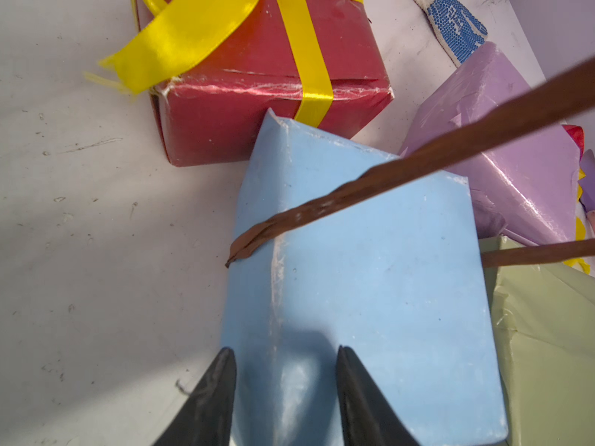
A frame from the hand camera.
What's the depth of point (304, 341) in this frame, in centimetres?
Approximately 9.0 cm.
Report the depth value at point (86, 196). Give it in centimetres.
Looks like 14.0 cm.
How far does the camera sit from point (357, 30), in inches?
About 6.1 in.
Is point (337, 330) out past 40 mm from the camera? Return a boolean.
true
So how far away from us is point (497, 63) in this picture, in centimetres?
Somewhere near 22.3 cm.
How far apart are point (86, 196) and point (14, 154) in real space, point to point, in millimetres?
Just about 40 mm.
